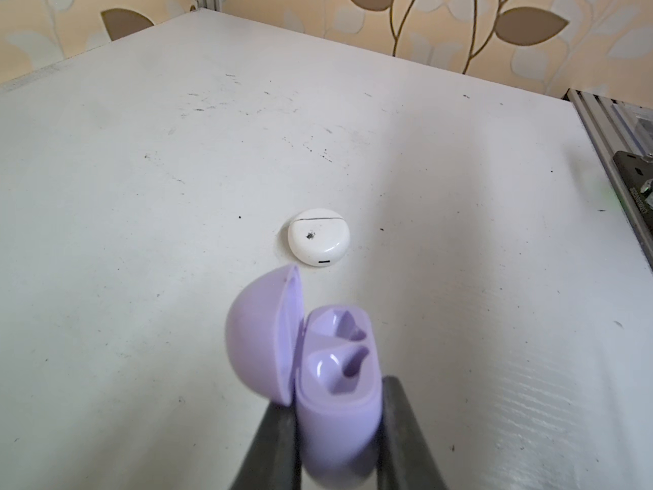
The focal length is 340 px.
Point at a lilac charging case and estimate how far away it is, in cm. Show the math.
Location: (315, 361)
Edges: (278, 403), (372, 334)
Size in the image = √((372 - 278)² + (403 - 334)²) = 117 px
Real size ≈ 2.7 cm
Depth = focal length · real size / size in the image = 340 · 2.7 / 117 = 7.8 cm
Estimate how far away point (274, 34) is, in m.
0.619
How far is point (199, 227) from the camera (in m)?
0.276
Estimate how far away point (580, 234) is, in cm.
32.9
